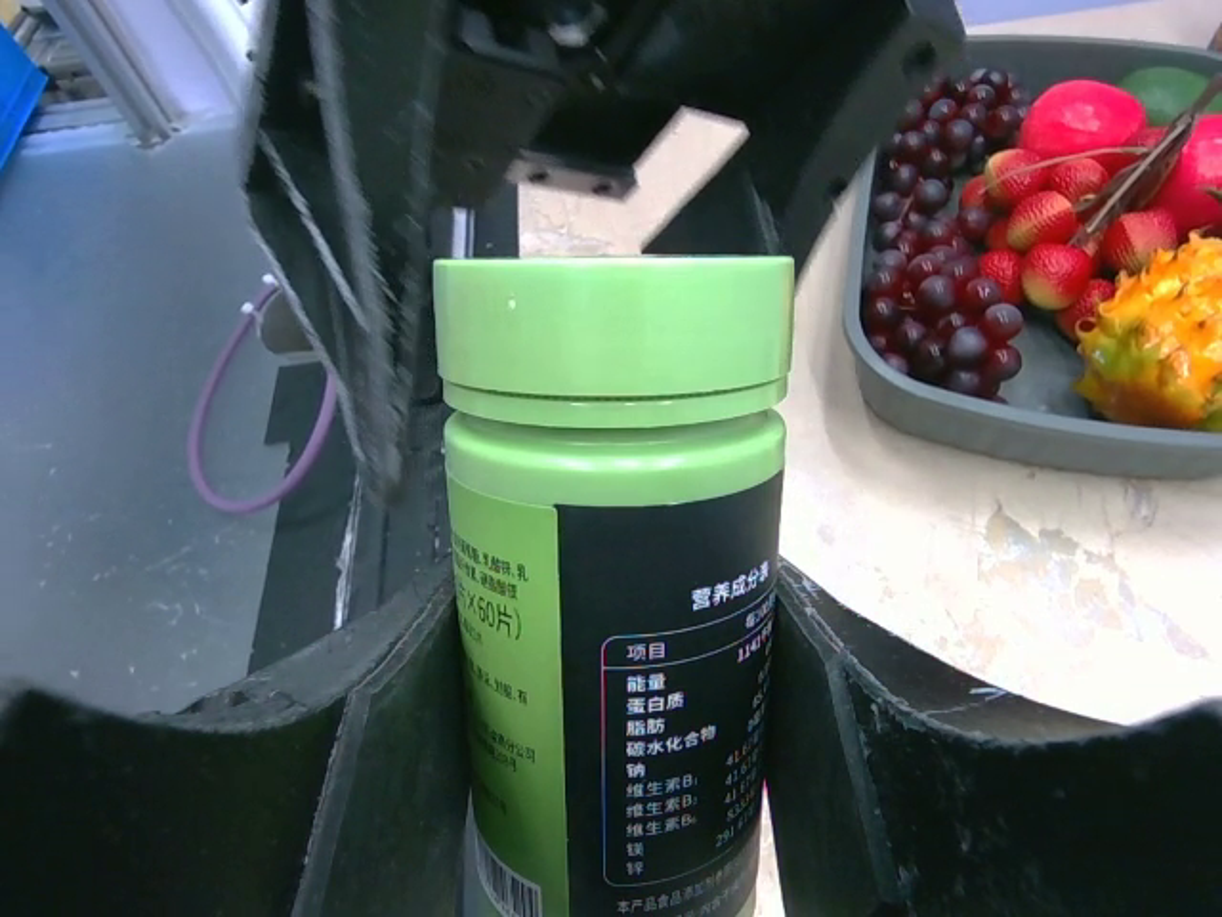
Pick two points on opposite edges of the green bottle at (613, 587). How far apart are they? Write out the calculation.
Physical size ≈ 4.4 cm
Opposite edges: (457, 587), (774, 587)
Size in the image = 774 - 457 = 317 px
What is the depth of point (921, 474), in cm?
43.2
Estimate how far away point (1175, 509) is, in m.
0.41
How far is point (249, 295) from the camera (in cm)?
56.2
